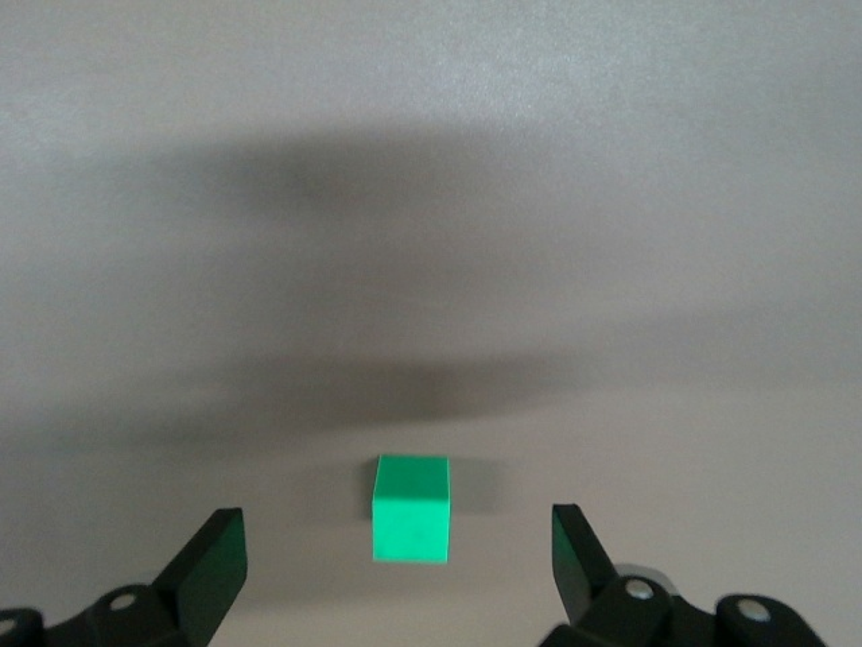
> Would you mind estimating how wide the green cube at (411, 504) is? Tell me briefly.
About 0.035 m, judging by the image.
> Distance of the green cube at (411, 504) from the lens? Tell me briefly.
0.231 m or so.
